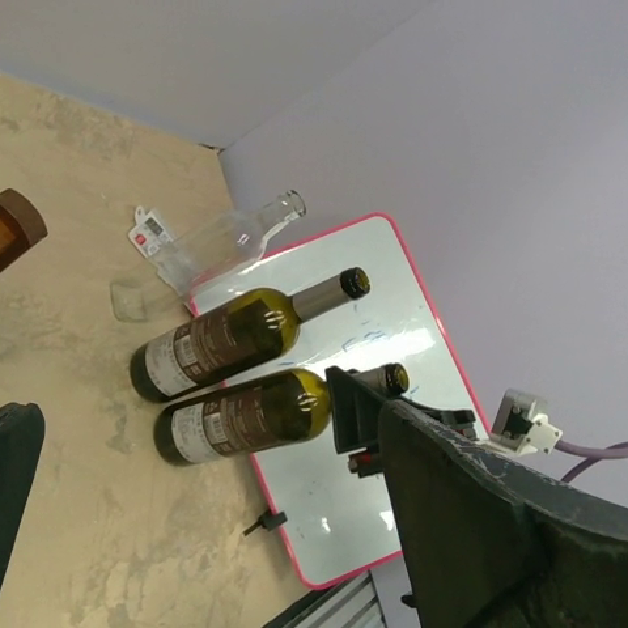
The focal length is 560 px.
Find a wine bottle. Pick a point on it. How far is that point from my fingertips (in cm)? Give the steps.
Where the fingertips would meet: pixel (207, 414), depth ≈ 14.8 cm
Wine bottle: pixel (242, 334), depth ≈ 54.7 cm
Forward = object depth - fingertip depth = 54.7 - 14.8 = 39.9 cm
Right of the fingertips ≈ 1.3 cm
Down from the fingertips ≈ -1.0 cm
Total distance = √(forward² + right² + down²) = √(39.9² + 1.3² + (-1.0)²) = 39.9 cm
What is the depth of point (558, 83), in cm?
70.0
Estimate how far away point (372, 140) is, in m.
0.849
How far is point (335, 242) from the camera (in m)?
0.759
